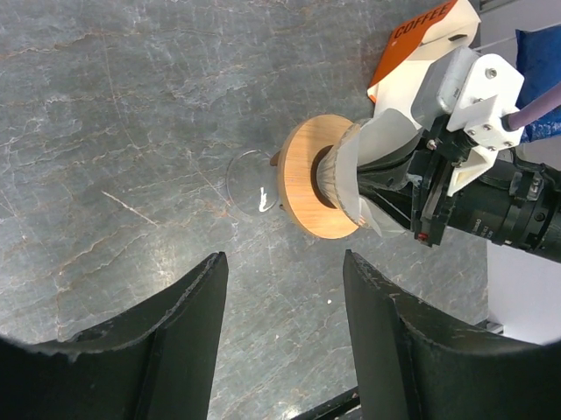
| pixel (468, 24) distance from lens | 0.54 m |
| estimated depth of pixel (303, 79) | 0.52 m |
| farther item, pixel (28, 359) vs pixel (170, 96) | pixel (170, 96) |
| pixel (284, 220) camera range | 0.51 m |
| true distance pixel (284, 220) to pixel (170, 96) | 0.21 m |
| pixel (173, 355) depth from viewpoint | 0.08 m |
